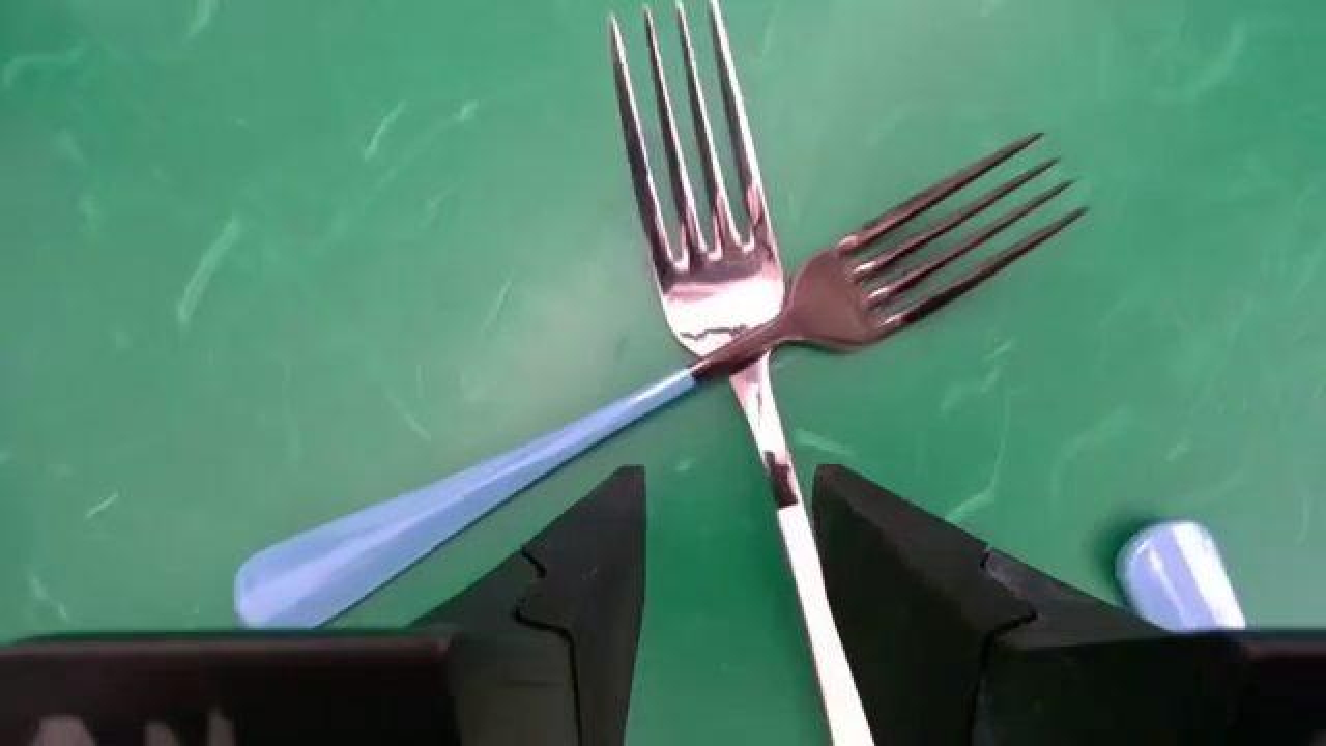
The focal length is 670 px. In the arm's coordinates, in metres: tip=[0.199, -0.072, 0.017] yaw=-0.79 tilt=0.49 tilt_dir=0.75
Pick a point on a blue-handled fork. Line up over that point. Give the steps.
Blue-handled fork: pixel (467, 494)
Where the gripper would land: (717, 492)
Offset right in the image ~ -0.051 m
Offset up in the image ~ 0.000 m
Image right, in the arm's axes = (cos(yaw), sin(yaw)) = (cos(-0.79), sin(-0.79)) = (0.704, -0.710)
Image up, in the arm's axes = (-sin(yaw), cos(yaw)) = (0.710, 0.704)
Move = offset right * image right + offset up * image up = -0.051 * (0.704, -0.710) + 0.000 * (0.710, 0.704) = (-0.036, 0.036) m
New position = tip + move = (0.199, -0.072) + (-0.036, 0.036) = (0.163, -0.036) m
Distance to move = sqrt((-0.036)**2 + 0.036**2) = 0.051 m
Already lined up (within 0.02 m)? 0.051 >= 0.02, so no
